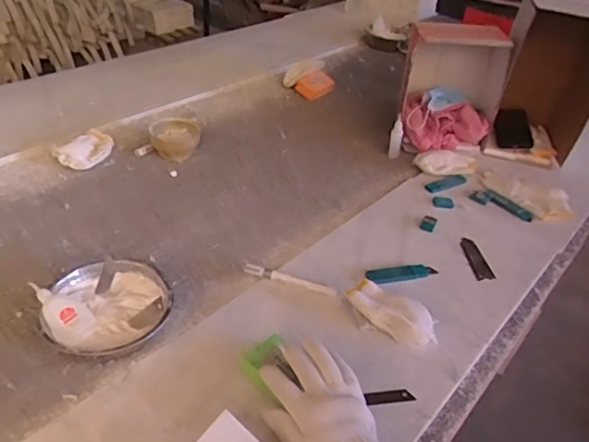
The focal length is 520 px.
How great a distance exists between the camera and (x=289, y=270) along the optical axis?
2.677 ft

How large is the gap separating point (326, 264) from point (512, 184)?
0.488 m

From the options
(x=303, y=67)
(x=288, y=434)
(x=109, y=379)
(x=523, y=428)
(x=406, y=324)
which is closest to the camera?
(x=288, y=434)

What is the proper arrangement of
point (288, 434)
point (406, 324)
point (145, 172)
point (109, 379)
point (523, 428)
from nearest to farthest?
point (288, 434) → point (109, 379) → point (406, 324) → point (145, 172) → point (523, 428)

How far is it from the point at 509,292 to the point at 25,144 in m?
0.926

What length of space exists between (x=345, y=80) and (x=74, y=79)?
27.16 inches

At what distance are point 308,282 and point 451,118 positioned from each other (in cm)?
59.8

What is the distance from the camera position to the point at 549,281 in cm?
88.6

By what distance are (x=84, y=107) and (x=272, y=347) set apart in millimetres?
784

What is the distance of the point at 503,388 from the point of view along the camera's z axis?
172.5 cm

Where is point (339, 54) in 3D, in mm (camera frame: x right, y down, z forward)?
(137, -505, 1581)

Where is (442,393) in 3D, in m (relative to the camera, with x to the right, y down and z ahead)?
(0.187, 0.217, 0.659)

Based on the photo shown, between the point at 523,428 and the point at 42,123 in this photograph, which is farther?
the point at 523,428

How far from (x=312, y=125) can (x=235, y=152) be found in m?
0.238

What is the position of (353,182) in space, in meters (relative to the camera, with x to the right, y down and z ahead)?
(0.119, -0.077, 1.049)

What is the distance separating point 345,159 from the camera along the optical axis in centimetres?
111.5

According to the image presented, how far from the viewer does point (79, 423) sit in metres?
0.571

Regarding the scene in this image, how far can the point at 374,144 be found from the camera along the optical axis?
1162 millimetres

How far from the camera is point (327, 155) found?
1113 millimetres

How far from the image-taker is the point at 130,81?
131.4 centimetres

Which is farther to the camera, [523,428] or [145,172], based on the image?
[523,428]

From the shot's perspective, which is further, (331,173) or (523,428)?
(523,428)

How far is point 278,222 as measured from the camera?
3.004 ft
